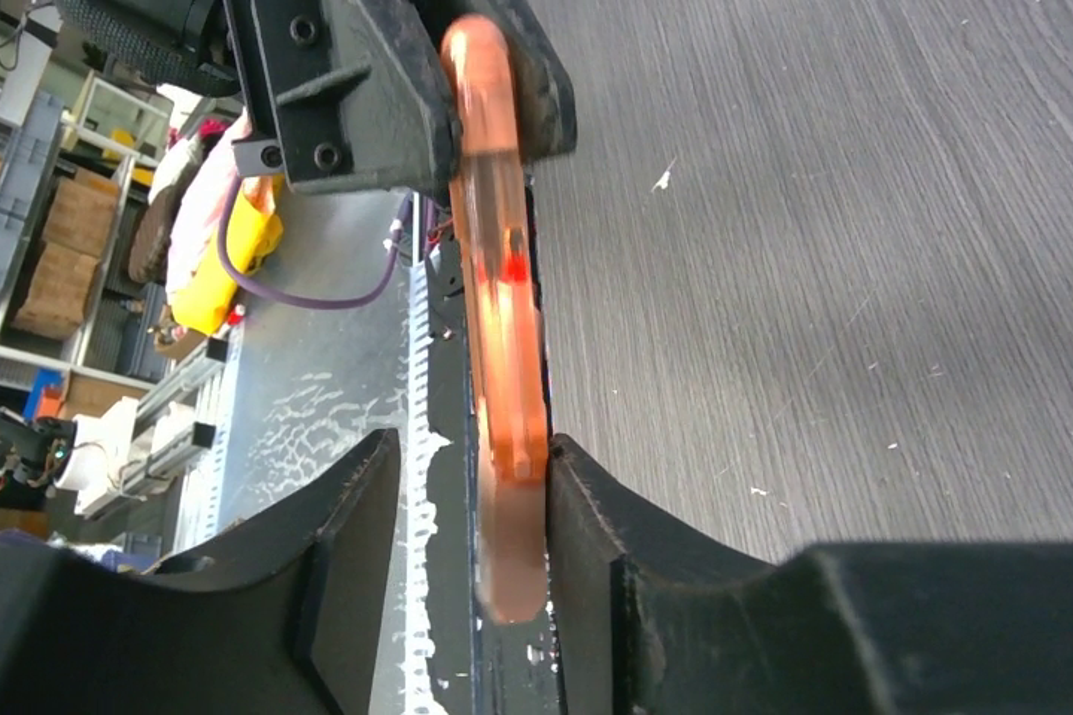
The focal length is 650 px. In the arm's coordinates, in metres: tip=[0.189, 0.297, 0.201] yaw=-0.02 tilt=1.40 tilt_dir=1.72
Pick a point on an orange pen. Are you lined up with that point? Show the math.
Orange pen: at (489, 200)
Where the gripper would land if it went straight down: (781, 549)
Offset right in the image ≈ 0.040 m (measured in the arm's xy plane; from this camera angle, the point appears left of the landing spot)
Offset up in the image ≈ 0.026 m
Image right, in the arm's axes = (cos(yaw), sin(yaw)) = (cos(-0.02), sin(-0.02)) = (1.000, -0.020)
Image up, in the arm's axes = (-sin(yaw), cos(yaw)) = (0.020, 1.000)
Move = offset right · image right + offset up · image up = 0.040 · (1.000, -0.020) + 0.026 · (0.020, 1.000) = (0.041, 0.025) m
Target = tip + move = (0.189, 0.297) + (0.041, 0.025) = (0.230, 0.322) m
Distance to move = √(0.041² + 0.025²) = 0.048 m
Lined up (within 0.02 m)? 0.048 ≥ 0.02, so no
